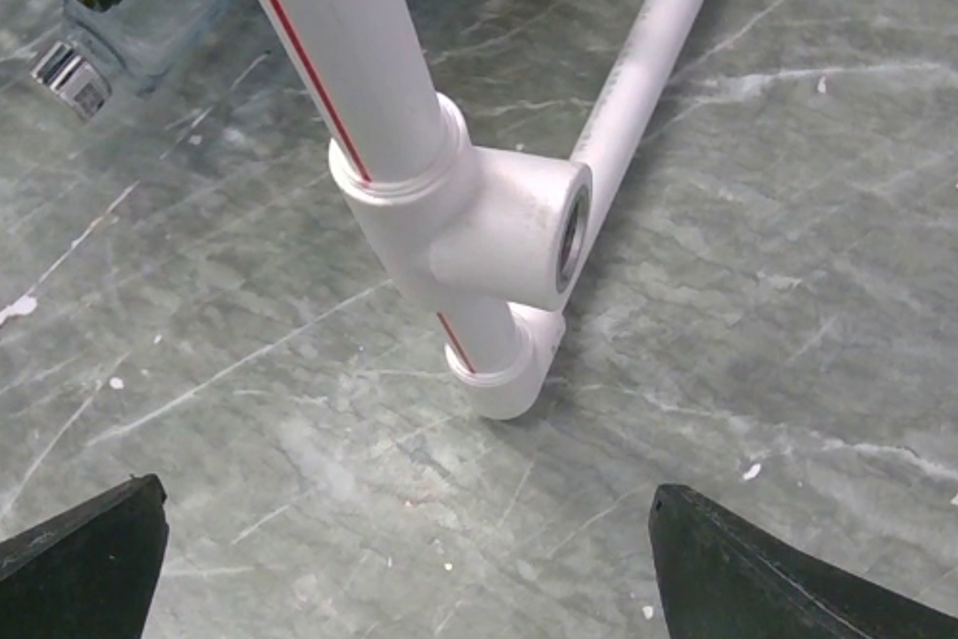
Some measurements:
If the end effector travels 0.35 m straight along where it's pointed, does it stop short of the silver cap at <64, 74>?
nope
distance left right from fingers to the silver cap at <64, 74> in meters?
left by 0.163 m
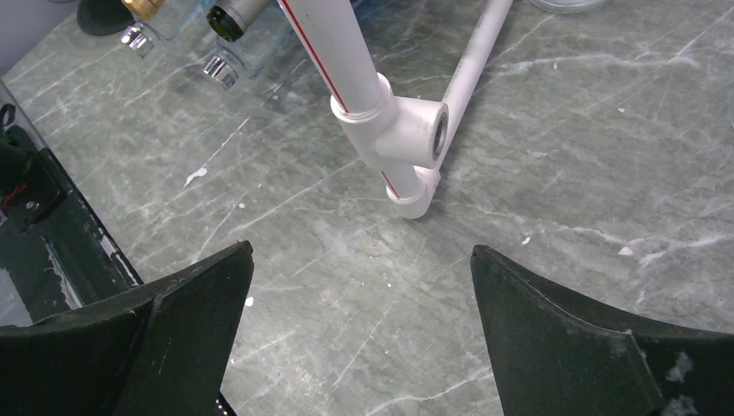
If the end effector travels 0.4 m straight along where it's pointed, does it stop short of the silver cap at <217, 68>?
nope
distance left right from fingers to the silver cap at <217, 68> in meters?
left by 0.156 m
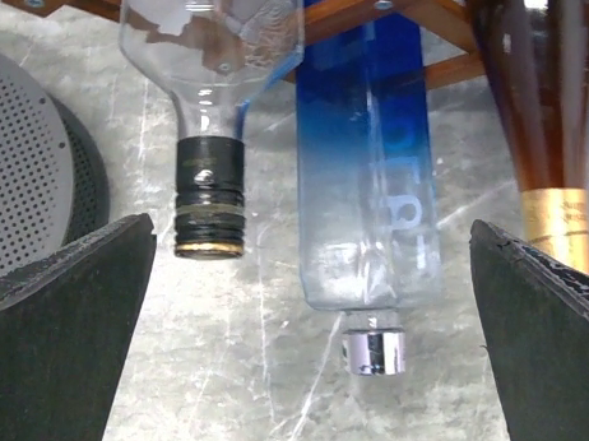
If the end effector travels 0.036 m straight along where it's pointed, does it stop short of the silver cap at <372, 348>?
nope
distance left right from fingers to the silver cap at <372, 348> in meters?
right by 0.027 m
